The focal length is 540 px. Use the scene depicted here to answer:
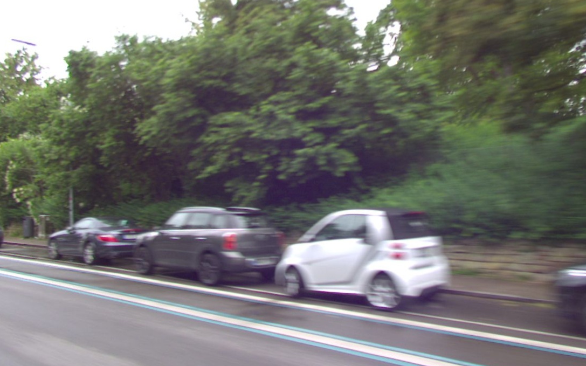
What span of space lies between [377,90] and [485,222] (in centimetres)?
530

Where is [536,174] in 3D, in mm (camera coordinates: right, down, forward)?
(5732, -189, 12468)

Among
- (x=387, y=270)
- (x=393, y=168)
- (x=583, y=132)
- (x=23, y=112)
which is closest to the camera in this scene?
(x=387, y=270)

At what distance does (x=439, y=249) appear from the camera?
8.80m

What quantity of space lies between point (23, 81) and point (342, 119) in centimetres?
3634

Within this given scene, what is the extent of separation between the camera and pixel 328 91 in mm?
15900

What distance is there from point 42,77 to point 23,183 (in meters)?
18.9

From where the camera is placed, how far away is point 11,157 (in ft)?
88.5

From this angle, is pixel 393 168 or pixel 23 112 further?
pixel 23 112

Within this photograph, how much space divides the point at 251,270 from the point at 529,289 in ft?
17.2

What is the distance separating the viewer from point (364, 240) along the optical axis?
9577mm

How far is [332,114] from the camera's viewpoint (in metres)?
16.1

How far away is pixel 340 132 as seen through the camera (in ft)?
48.2

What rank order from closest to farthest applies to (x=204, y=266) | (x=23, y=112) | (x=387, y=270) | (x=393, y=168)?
(x=387, y=270)
(x=204, y=266)
(x=393, y=168)
(x=23, y=112)

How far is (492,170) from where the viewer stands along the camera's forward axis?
13.7 metres

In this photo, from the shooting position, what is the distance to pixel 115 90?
20063 mm

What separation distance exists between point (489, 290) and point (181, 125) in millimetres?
10590

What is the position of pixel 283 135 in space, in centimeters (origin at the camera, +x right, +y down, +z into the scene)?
(-25, -126, 1456)

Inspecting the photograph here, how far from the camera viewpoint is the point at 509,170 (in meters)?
13.2

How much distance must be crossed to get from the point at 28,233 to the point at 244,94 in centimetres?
1592

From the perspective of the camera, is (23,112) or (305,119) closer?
(305,119)

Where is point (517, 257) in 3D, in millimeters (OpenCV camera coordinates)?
(4595, 1490, 10838)

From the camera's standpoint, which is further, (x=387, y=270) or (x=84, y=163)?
(x=84, y=163)
